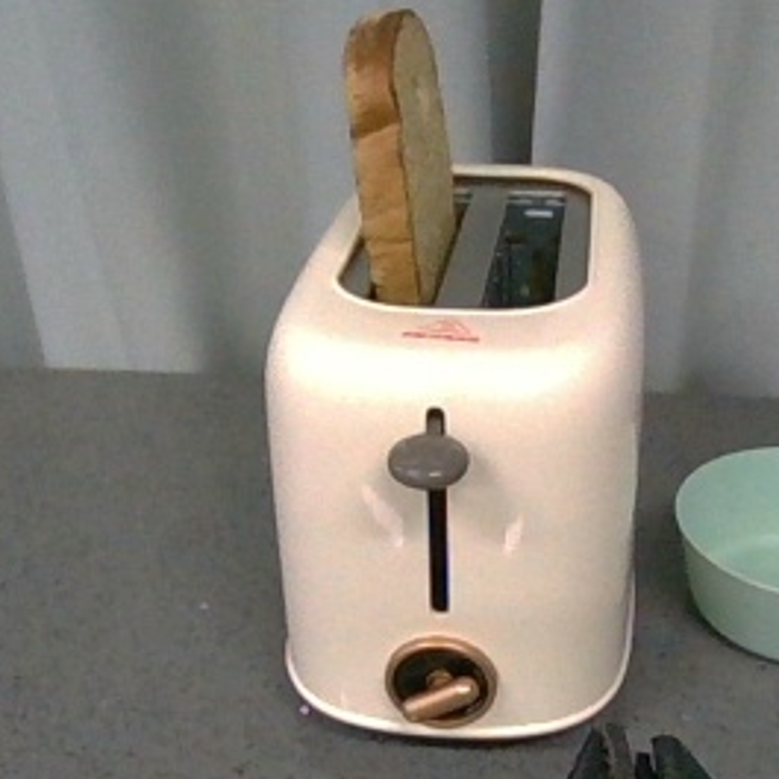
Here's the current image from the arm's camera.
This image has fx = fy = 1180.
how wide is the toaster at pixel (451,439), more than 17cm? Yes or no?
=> no
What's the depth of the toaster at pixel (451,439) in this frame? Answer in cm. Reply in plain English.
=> The toaster at pixel (451,439) lies at roughly 35.3cm from the camera.
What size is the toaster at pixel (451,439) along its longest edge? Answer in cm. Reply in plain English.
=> The maximum extent of the toaster at pixel (451,439) is roughly 18.4cm.
